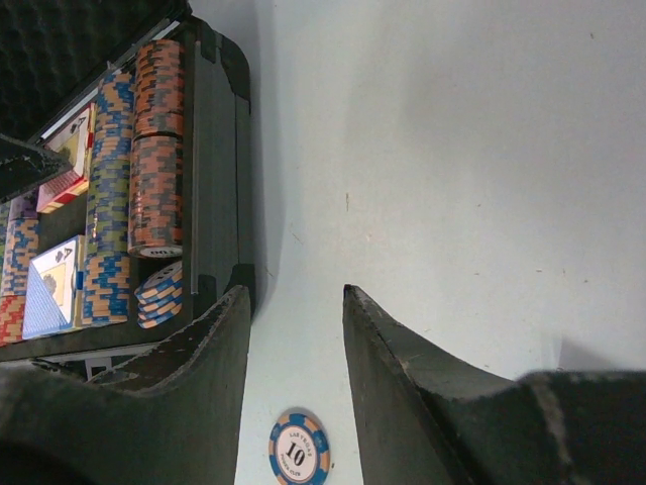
distance the surface at [77, 271] to the surface at [537, 265] (cm): 28
viewer distance to the surface at [213, 392] (cm): 8
depth excess of the surface at [280, 118] over the surface at [410, 385] (cm): 22
the surface at [537, 265] range from camera (cm): 18
